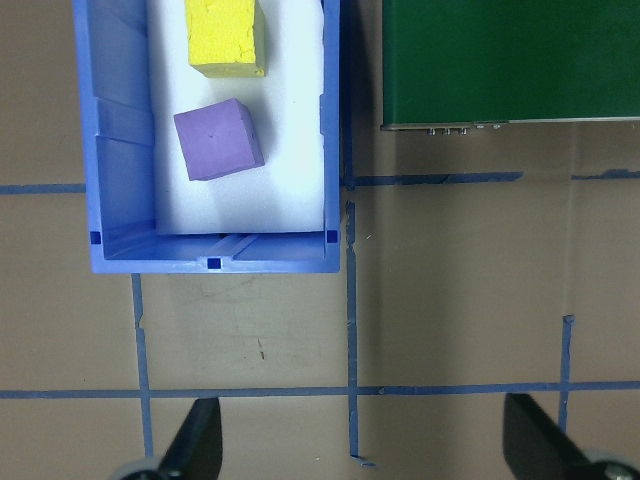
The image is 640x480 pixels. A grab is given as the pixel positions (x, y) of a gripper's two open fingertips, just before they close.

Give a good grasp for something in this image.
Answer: [[180, 155], [264, 132]]

